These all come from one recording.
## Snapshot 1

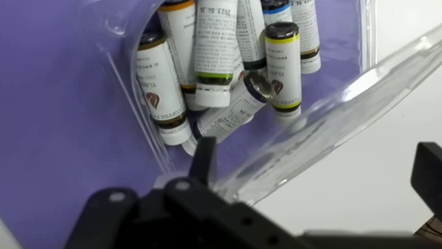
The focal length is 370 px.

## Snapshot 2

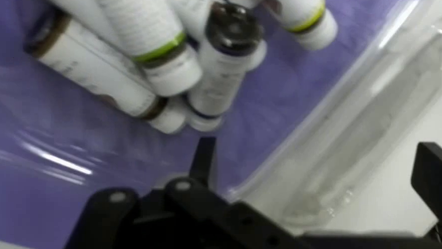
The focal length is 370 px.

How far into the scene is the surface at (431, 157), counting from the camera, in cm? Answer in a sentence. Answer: The distance from the camera to the surface at (431, 157) is 14.0 cm.
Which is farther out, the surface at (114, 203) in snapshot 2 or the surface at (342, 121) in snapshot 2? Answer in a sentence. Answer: Out of the surface at (114, 203) in snapshot 2 and the surface at (342, 121) in snapshot 2, the one further from the camera is the surface at (342, 121) in snapshot 2.
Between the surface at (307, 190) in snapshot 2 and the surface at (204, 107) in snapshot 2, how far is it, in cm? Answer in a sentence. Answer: Between the surface at (204, 107) in snapshot 2 and the surface at (307, 190) in snapshot 2, the distance is 17.0 cm.
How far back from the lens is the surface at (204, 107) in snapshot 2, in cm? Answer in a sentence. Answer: Seen from the camera, the surface at (204, 107) in snapshot 2 lies at a depth of 19.1 cm.
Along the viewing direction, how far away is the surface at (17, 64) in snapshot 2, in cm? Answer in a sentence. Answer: The camera is separated from the surface at (17, 64) in snapshot 2 by 17.4 cm.
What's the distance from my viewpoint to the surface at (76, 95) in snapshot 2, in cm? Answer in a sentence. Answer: The camera sees the surface at (76, 95) in snapshot 2 at a depth of 19.2 cm.
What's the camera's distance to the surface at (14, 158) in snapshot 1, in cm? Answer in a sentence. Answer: The image puts the surface at (14, 158) in snapshot 1 at a depth of 23.6 cm.
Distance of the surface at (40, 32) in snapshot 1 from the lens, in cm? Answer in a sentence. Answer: Along the camera's viewing axis, the surface at (40, 32) in snapshot 1 is 21.1 cm out.
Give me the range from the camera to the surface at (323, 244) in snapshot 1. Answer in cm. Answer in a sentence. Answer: The depth of the surface at (323, 244) in snapshot 1 is 9.1 cm.
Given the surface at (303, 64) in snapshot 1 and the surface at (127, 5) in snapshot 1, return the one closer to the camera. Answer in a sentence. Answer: Between the surface at (303, 64) in snapshot 1 and the surface at (127, 5) in snapshot 1, the one more in the foreground is the surface at (127, 5) in snapshot 1.
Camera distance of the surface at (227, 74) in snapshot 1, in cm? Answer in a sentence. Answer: The distance from the camera to the surface at (227, 74) in snapshot 1 is 22.9 cm.
